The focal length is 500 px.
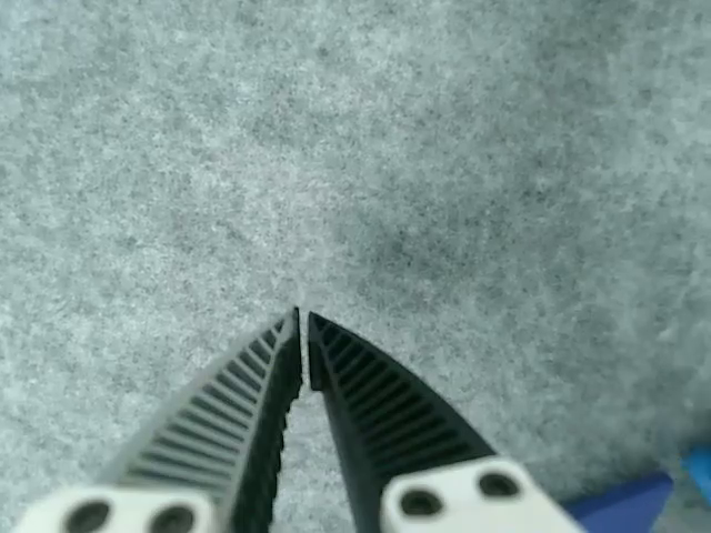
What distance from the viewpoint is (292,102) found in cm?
14.1

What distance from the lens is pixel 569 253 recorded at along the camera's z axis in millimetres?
152

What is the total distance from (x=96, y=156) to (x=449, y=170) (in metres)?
0.101

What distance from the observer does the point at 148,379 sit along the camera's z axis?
15.8cm

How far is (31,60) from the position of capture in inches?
5.45

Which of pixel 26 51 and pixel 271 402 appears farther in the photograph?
pixel 26 51

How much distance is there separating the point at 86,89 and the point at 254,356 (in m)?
0.091

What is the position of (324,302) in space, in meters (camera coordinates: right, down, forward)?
(-0.006, 0.013, 0.154)

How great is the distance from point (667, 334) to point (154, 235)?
0.160 m

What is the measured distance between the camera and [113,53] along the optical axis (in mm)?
138

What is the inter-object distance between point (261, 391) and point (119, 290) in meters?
0.077

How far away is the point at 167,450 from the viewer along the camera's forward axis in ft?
0.274

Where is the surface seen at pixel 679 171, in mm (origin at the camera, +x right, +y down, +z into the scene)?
(98, -26, 148)

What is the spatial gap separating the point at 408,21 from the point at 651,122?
7.5 cm

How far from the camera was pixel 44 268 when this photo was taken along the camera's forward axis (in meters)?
0.151

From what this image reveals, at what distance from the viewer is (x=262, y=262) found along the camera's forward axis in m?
0.151

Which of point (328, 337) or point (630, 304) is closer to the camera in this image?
point (328, 337)

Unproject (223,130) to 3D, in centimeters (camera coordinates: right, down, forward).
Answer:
(-3.4, -3.7, 14.2)

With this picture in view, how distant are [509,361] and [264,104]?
10.7 cm

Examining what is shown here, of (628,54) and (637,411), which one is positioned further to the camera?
(637,411)

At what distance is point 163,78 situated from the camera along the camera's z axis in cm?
13.9

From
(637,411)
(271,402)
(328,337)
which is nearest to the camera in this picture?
(271,402)

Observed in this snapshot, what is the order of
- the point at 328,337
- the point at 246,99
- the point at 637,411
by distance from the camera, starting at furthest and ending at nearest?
the point at 637,411, the point at 246,99, the point at 328,337
